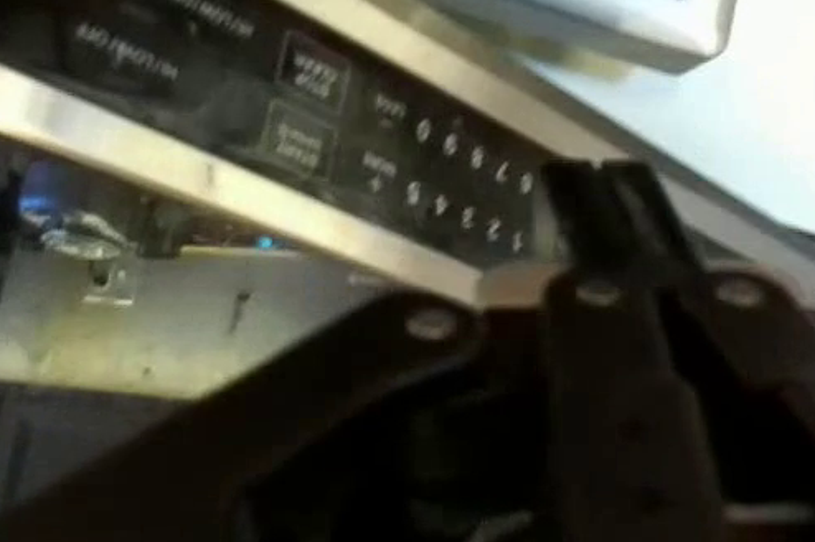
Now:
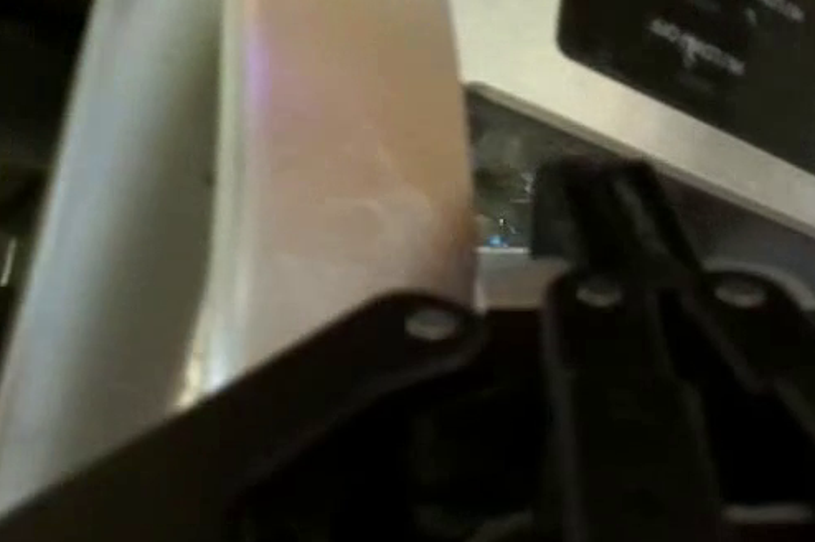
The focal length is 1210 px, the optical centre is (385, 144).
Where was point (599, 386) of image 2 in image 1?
on the gripper
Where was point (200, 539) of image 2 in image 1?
on the gripper
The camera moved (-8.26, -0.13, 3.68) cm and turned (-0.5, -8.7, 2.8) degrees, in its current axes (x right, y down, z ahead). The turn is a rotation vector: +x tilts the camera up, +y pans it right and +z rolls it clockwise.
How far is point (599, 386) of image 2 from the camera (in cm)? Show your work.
Match in image 1: it moves with the camera, so can't triangulate
Depth: about 10.4 cm
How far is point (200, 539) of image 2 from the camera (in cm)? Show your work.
Match in image 1: it moves with the camera, so can't triangulate
Depth: about 9.1 cm
